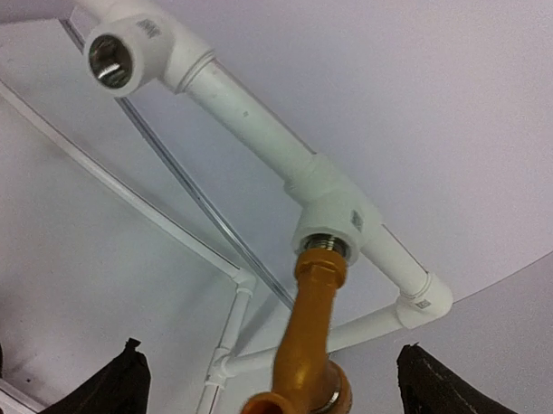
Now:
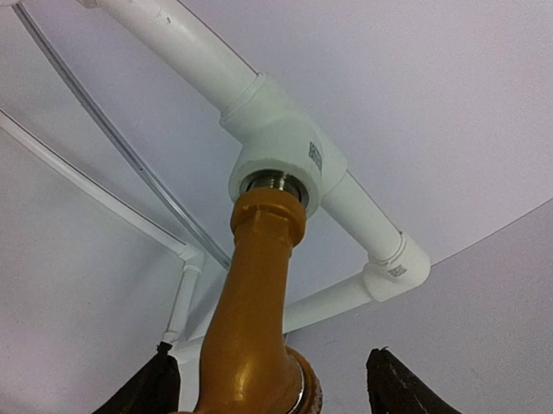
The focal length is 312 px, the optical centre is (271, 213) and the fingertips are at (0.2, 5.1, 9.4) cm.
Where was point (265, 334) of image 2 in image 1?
[316, 349]
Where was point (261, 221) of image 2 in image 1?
[315, 272]
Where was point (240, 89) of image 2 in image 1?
[301, 167]
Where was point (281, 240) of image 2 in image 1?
[329, 286]
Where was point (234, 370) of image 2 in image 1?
[296, 370]
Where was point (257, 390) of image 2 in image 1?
[310, 384]
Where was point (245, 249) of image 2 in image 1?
[305, 292]
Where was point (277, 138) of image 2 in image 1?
[328, 208]
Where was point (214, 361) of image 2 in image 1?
[283, 364]
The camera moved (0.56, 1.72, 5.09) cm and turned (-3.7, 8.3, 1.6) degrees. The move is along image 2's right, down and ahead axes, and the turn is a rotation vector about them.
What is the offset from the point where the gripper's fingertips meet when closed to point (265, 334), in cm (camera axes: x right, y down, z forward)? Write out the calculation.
Match in image 1: (316, 349)
Lens distortion: too large to triangulate
Depth by eye ~ 8.6 cm
Right of the camera ~ -0.2 cm
Down from the camera ~ 3.5 cm
Offset = (right, down, depth) - fingertips = (-0.2, 3.5, 8.6) - (0.2, 5.1, 9.4) = (-0.4, -1.6, -0.8) cm
Is that point where the fingertips would close? maybe
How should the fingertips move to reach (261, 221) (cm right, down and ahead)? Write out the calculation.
Match in image 1: (315, 272)
Lens distortion: small
With the camera's turn undone = (315, 272) rotated by (3.7, -8.3, -1.6) degrees = (271, 250)
Disparity in y = 250 - 221 = 29 px
Pixels from centre = 250 - 213 = 37 px
Depth = (focal length * move down - pixels from centre * move ahead) / disparity = (312 * 1.72 - 37 * 5.09) / 29 = (536.64 - 188.33) / 29 = 348.31 / 29 = 12.0 cm
Right of the camera = (x - centre x) * depth / focal length = (261 - 271) * 12.0 / 312 = -0.4 cm
Down from the camera = (y - centre y) * depth / focal length = (221 - 213) * 12.0 / 312 = 0.3 cm
Offset = (right, down, depth) - fingertips = (-0.4, 0.3, 12.0) - (0.2, 5.1, 9.4) = (-0.6, -4.8, 2.6) cm
Is that point where the fingertips would close? no
